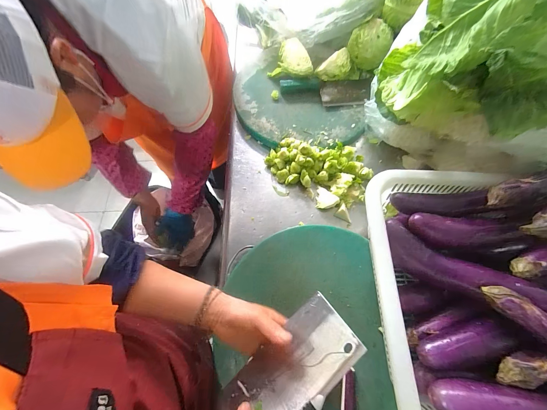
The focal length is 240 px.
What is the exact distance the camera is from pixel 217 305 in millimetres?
337

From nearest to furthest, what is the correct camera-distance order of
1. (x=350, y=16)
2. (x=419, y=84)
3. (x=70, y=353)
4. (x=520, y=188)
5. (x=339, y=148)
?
(x=70, y=353) → (x=520, y=188) → (x=419, y=84) → (x=339, y=148) → (x=350, y=16)

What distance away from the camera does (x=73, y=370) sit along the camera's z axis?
19.2 centimetres

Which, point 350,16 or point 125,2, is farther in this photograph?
point 350,16

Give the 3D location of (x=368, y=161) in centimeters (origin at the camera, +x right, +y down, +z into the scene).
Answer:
(24.6, -11.2, 63.1)

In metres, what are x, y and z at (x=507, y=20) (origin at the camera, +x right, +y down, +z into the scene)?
(0.333, -0.263, 0.346)

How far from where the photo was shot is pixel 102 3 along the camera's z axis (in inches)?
14.31

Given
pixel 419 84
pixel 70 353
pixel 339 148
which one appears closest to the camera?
pixel 70 353

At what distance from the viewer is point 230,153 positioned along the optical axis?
0.636 m

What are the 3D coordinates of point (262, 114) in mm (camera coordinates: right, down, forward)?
(-30, -239, 644)

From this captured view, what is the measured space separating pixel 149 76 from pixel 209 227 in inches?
21.00

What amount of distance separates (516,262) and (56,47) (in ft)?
2.459

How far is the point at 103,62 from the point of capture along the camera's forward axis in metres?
0.406

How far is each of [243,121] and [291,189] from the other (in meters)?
0.233

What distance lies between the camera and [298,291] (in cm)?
46.1

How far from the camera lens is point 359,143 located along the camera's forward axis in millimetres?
646

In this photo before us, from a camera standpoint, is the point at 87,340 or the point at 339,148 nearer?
the point at 87,340

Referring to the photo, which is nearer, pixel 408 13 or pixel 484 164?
pixel 484 164

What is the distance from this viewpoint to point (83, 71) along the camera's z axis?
1.244 feet

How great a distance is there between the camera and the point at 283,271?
1.561 ft

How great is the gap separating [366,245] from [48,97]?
564 mm

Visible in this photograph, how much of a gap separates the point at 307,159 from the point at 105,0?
1.444 feet

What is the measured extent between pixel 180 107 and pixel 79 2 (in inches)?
7.61
